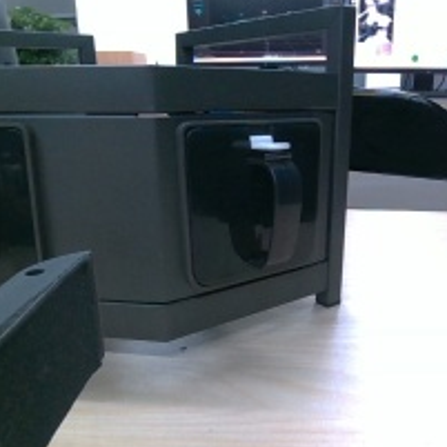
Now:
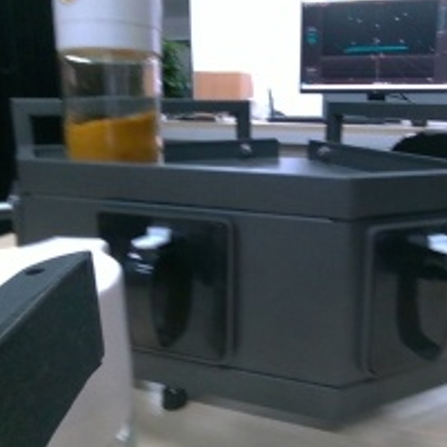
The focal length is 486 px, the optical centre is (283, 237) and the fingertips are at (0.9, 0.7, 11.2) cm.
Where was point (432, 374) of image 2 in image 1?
[273, 289]
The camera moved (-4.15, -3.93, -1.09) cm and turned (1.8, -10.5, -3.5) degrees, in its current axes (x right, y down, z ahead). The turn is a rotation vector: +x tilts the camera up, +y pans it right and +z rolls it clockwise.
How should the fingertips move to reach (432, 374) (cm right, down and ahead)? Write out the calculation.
In image 1: (273, 289)
Lens distortion: small
Corrected for the turn = (273, 289) rotated by (-1.8, 10.5, 3.5) degrees = (359, 307)
Parallax in x = 359 - 432 = -73 px
Pixels from centre = 359 - 283 = 76 px
Depth = (focal length * move right - pixels from centre * move ahead) / parallax = (486 * (-4.15) - 76 * (-1.09)) / (-73) = (-2016.9 - (-82.84)) / (-73) = -1934.06 / (-73) = 26.5 cm
Right of the camera = (x - centre x) * depth / focal length = (432 - 283) * 26.5 / 486 = 8.1 cm
Down from the camera = (y - centre y) * depth / focal length = (374 - 237) * 26.5 / 486 = 7.5 cm
From the fingertips = (right, down, depth) - fingertips = (8.1, 7.5, 26.5) - (0.9, 0.7, 11.2) = (7.2, 6.8, 15.3) cm
Would closing now pinch that exact spot? no
